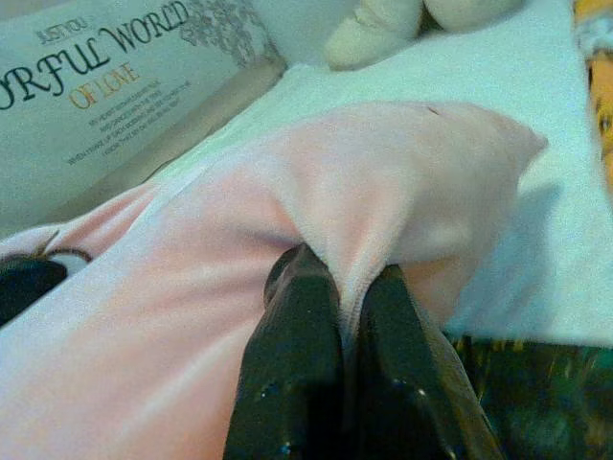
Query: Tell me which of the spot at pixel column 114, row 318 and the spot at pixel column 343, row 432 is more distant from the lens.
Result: the spot at pixel column 114, row 318
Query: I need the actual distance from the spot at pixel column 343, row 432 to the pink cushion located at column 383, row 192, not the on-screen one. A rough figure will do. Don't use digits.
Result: five centimetres
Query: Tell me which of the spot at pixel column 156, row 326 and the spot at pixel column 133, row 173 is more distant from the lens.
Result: the spot at pixel column 133, row 173
